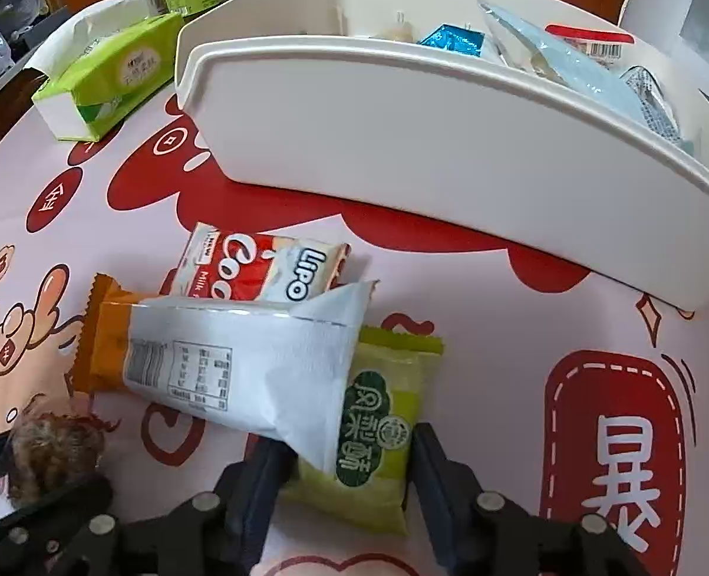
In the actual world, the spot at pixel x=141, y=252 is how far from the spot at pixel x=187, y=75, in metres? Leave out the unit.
0.095
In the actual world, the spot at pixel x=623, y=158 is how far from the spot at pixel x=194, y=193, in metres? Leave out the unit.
0.204
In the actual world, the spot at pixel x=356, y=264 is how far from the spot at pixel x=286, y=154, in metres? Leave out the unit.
0.059
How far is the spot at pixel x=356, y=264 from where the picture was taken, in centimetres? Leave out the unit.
15.8
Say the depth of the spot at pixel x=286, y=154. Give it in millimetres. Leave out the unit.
153
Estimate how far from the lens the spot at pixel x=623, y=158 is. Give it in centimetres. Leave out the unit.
9.5
